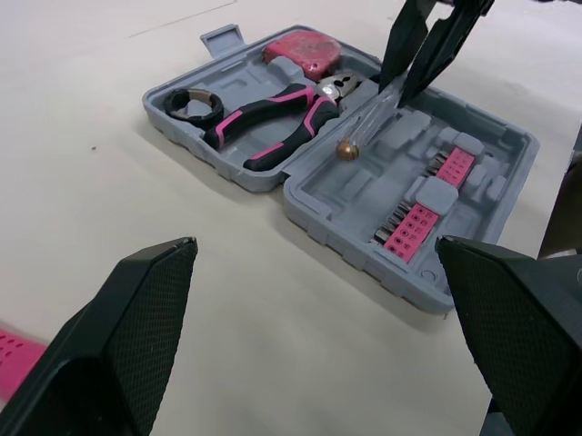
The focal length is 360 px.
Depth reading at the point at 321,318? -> 17.5 cm or so.
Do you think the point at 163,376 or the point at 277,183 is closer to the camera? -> That's the point at 163,376.
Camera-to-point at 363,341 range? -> The point at 363,341 sits about 17.0 cm away.
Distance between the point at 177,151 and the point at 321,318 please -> Straight line: 14.1 cm.
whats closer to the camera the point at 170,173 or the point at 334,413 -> The point at 334,413 sits closer.
